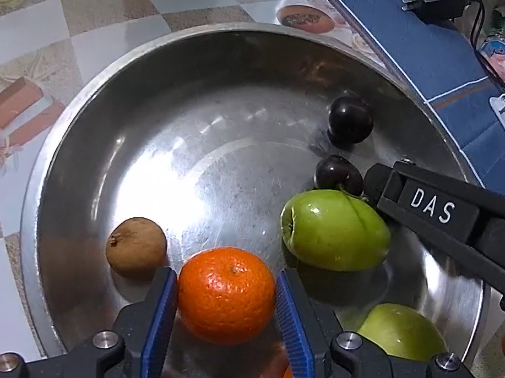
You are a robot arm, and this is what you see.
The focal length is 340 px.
If the image were cropped to keep only x >= width / 2, would the brownish fruit at pixel column 135, row 250 be cut out? yes
Would pulling the brownish fruit at pixel column 135, row 250 to the left bring it closer to the centre of the photo? no
